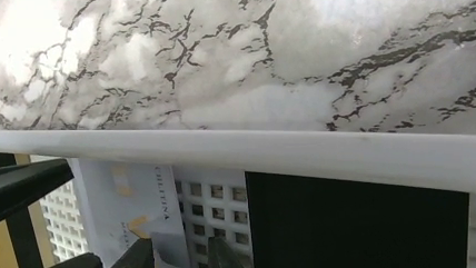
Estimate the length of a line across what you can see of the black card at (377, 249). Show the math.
Actual size ≈ 6.0 cm
Edges: (252, 245), (467, 253)
Size in the image = √((467 - 252)² + (253 - 245)²) = 215 px
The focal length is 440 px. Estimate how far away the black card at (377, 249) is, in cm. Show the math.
Distance from the camera = focal length · actual size / size in the image = 440 · 6.0 / 215 = 12.3 cm
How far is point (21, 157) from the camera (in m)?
0.211
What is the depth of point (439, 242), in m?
0.103
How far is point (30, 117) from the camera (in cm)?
22.9
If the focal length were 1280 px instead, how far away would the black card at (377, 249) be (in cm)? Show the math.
Distance from the camera = focal length · actual size / size in the image = 1280 · 6.0 / 215 = 35.7 cm
